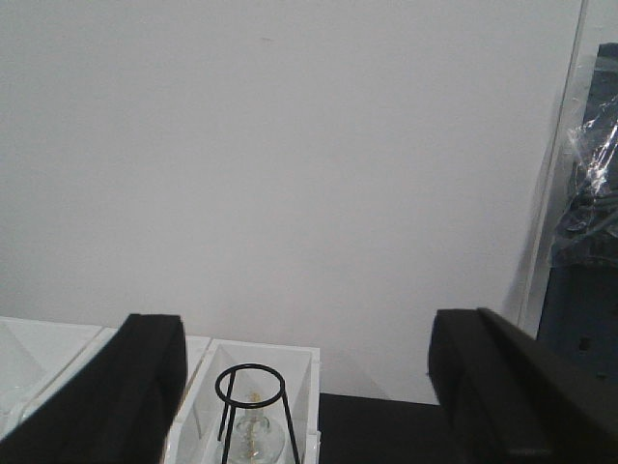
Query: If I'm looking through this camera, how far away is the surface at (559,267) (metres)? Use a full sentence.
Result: From where the picture was taken, the surface at (559,267) is about 0.657 m away.
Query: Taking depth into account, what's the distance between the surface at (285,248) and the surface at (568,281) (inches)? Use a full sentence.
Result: Measured in 3D, the distance from the surface at (285,248) to the surface at (568,281) is 15.6 in.
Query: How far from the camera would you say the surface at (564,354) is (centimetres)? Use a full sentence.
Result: Looking through the camera, the surface at (564,354) is about 68.9 cm away.
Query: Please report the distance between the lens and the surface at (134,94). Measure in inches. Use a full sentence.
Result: In this image, the depth of the surface at (134,94) is roughly 26.1 in.
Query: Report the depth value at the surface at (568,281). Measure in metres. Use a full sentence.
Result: From the viewpoint of this photo, the surface at (568,281) is 0.659 m away.
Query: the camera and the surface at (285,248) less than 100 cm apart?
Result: Yes
